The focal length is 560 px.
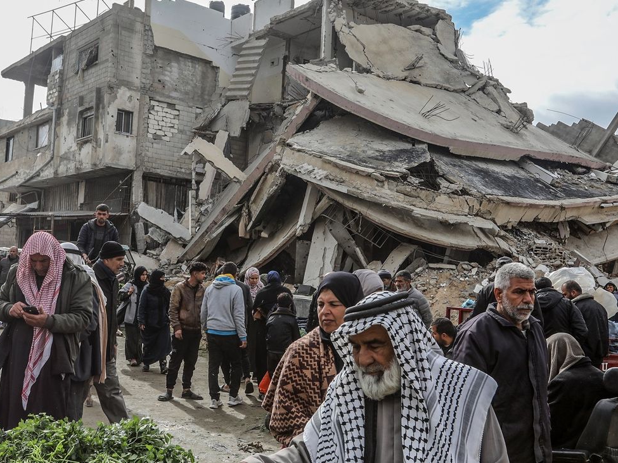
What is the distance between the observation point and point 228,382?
293 inches

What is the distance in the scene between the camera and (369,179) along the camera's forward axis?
12.0m

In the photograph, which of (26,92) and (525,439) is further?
(26,92)

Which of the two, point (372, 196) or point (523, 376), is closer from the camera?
point (523, 376)

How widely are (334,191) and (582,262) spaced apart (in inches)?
223

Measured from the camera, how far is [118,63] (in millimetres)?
20526

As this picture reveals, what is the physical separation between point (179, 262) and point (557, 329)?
13870mm

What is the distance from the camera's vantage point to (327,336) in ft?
8.96

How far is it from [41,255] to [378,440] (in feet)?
8.85

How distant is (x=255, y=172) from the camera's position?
48.6 ft

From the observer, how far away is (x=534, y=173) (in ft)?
49.5

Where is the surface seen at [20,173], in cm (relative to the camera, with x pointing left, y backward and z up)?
(1315, -2462, 263)

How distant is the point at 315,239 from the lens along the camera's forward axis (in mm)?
13437

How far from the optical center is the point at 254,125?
21.0 meters

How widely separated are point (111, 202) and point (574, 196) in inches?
636

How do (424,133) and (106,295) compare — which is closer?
(106,295)

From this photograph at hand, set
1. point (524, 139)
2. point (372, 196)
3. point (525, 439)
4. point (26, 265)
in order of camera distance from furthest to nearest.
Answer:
point (524, 139) → point (372, 196) → point (26, 265) → point (525, 439)

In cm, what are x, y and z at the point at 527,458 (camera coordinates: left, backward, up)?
(-115, -302, -120)

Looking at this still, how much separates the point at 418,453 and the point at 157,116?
70.3 feet

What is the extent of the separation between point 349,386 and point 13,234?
30.3 m

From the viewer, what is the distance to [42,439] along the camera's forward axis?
2419mm

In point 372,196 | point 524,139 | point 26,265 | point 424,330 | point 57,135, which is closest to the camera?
point 424,330

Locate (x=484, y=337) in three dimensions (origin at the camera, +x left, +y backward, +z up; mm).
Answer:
(-964, -3143, -587)
